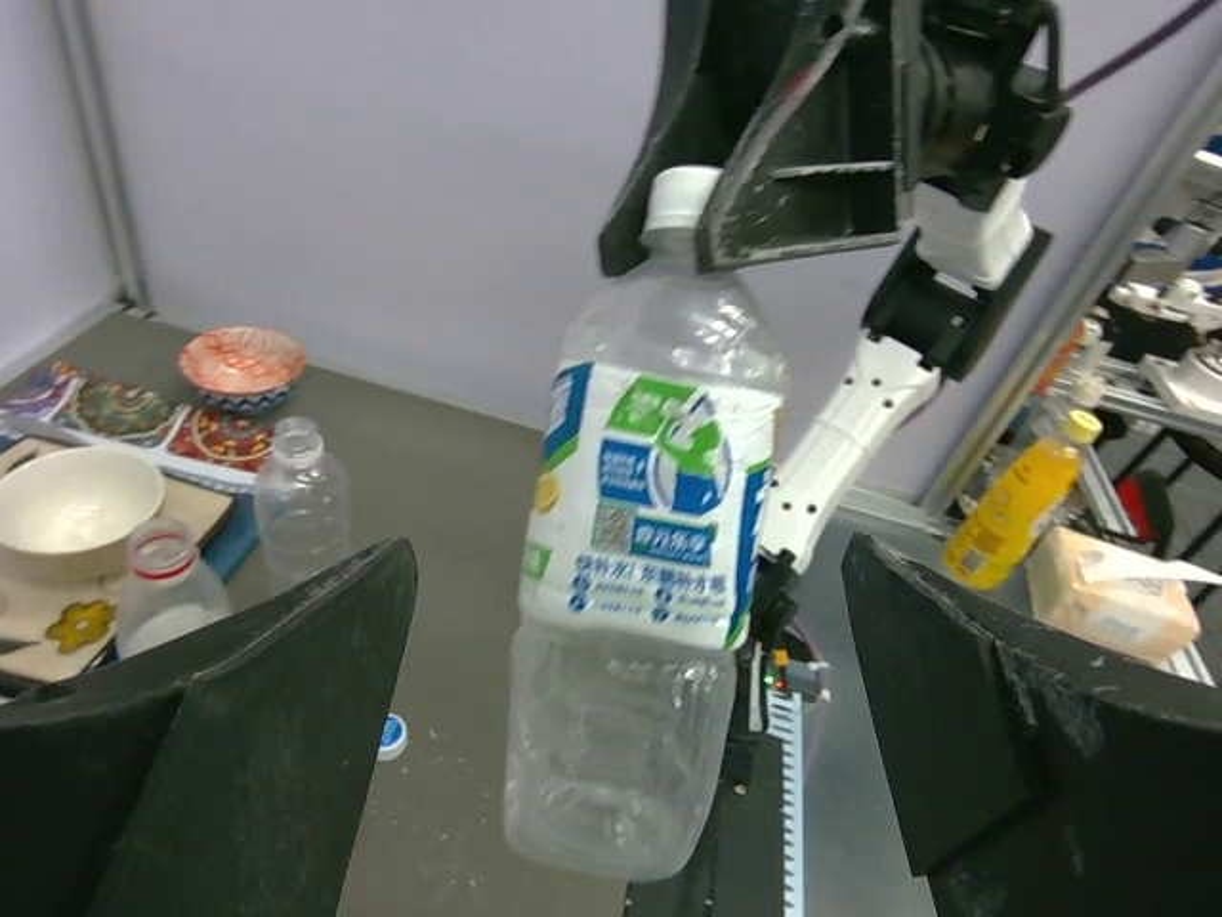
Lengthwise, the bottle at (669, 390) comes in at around 19.5 cm.
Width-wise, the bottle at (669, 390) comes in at 6.0 cm.
